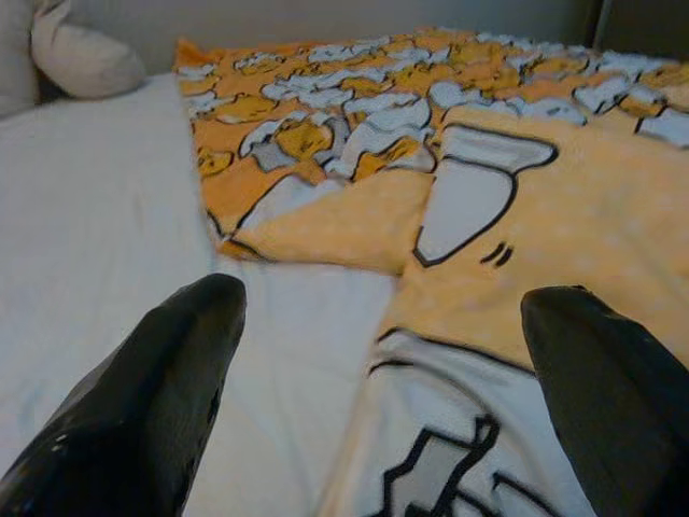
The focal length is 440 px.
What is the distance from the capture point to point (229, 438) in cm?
27.0

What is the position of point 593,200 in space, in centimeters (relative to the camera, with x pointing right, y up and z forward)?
(18.4, 4.4, 32.7)

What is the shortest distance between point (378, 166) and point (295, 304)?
0.761ft

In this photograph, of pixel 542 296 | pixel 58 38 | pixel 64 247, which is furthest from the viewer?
pixel 58 38

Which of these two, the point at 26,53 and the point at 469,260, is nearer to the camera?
the point at 469,260

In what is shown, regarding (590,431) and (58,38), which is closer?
(590,431)

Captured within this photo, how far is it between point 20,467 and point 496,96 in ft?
2.433

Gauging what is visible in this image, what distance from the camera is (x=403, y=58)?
38.88 inches

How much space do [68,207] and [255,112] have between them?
34.0cm

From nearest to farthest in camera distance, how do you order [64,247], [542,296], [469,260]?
[542,296]
[469,260]
[64,247]

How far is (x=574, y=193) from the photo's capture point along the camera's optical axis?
1.100 ft

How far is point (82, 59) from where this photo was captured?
3.099 ft

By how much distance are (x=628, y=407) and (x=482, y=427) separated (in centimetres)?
20.2

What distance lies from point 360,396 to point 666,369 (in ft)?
0.753

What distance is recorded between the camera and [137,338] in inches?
2.75

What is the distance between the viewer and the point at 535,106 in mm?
622

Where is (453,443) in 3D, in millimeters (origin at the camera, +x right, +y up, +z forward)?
(59, -103, 246)

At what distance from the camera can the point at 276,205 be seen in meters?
0.484

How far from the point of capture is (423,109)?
67.6 centimetres

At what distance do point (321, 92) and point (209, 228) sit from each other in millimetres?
462

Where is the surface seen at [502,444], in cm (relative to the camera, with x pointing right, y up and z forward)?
(8.6, -10.3, 24.4)

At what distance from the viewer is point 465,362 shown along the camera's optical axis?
0.914 ft
